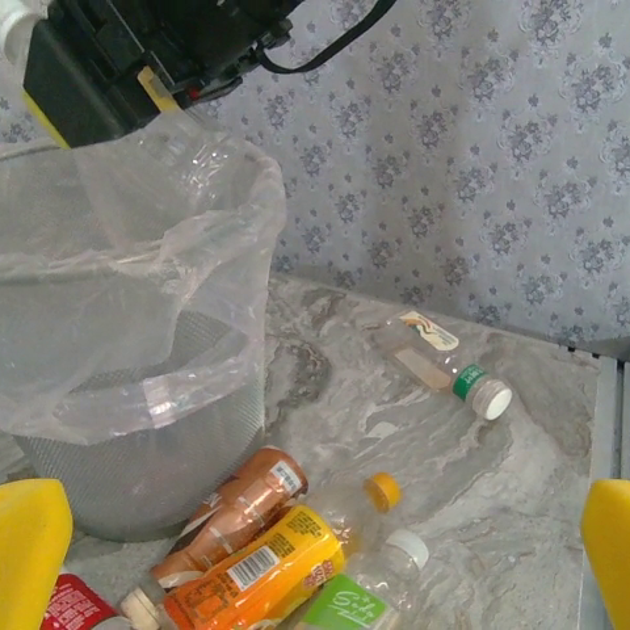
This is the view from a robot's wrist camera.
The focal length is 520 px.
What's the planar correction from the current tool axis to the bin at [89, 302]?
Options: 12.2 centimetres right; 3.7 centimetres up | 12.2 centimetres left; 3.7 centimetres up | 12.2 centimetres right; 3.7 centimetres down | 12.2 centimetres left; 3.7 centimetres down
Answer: 12.2 centimetres left; 3.7 centimetres down
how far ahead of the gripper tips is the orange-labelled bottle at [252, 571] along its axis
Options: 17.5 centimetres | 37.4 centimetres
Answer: 17.5 centimetres
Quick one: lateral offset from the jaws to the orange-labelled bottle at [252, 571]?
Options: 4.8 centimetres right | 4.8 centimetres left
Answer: 4.8 centimetres left
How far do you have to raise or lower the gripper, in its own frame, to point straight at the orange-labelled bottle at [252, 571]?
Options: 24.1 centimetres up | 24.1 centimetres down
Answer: 24.1 centimetres down
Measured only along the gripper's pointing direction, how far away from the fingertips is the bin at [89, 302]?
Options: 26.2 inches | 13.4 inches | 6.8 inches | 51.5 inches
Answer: 6.8 inches
